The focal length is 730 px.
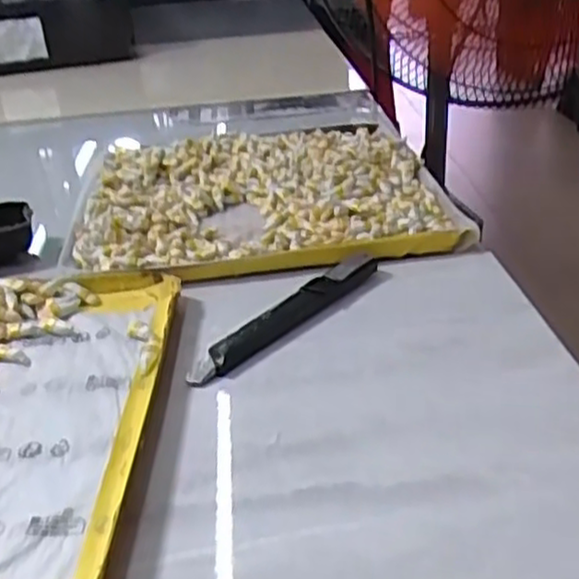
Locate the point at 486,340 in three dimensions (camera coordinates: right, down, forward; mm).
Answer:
(93, 24, 346)

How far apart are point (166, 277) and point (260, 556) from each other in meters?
0.19

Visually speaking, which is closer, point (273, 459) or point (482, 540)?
point (482, 540)

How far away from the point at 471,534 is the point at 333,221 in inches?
9.53

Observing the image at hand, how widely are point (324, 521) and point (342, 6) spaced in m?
0.61

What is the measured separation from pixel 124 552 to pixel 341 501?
0.08m

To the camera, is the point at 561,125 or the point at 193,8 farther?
the point at 561,125

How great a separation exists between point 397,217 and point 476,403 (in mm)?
166

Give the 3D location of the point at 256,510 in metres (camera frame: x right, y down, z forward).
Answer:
(-0.012, 0.078, 0.257)

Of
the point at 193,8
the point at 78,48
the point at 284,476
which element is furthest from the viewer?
the point at 193,8

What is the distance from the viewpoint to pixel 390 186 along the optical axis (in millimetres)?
496

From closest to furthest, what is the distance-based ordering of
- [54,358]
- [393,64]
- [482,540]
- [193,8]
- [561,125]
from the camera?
[482,540], [54,358], [393,64], [193,8], [561,125]

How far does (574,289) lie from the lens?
1959 mm

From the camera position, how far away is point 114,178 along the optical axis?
20.45 inches

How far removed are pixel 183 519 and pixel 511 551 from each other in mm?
111

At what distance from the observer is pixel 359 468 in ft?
0.89

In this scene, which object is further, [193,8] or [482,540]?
[193,8]

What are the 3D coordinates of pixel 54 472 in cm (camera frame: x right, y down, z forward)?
(-9.0, 7.0, 27.8)

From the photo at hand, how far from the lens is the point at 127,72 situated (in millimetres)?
964

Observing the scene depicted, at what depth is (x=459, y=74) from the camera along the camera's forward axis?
793 millimetres

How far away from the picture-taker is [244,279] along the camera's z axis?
1.345ft

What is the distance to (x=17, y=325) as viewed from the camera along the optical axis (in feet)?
1.21

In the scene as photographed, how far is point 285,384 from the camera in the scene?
1.048 feet
